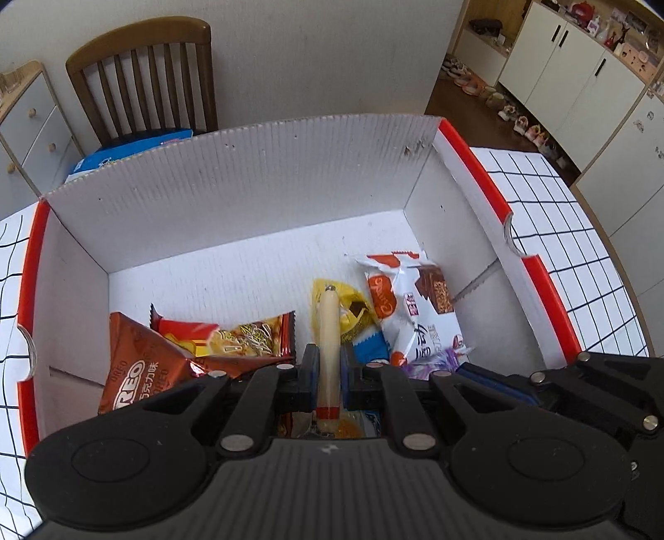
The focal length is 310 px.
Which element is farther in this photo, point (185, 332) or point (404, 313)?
point (404, 313)

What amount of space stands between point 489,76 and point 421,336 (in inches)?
102.52

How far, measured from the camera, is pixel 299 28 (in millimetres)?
666

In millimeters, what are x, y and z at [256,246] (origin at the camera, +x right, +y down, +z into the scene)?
(-58, -25, 246)

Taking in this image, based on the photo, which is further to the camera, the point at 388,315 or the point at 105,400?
the point at 388,315

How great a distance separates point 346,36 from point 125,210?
0.891 m

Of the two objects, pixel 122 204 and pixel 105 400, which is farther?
pixel 122 204

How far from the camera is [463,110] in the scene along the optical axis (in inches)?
68.83

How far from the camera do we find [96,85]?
574 mm

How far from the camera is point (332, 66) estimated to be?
815mm

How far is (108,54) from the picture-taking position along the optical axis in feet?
1.633

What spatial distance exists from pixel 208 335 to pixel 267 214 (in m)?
0.105

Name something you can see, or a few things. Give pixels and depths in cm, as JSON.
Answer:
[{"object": "sausage stick", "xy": [329, 332], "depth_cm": 14.4}, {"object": "snack box", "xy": [233, 175], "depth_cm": 18.3}]

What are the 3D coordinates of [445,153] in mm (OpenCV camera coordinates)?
(81, -85, 192)

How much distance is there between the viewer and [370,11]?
65.4cm

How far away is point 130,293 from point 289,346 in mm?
142

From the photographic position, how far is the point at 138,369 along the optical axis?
0.106 meters

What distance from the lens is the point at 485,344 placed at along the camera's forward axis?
0.645 feet
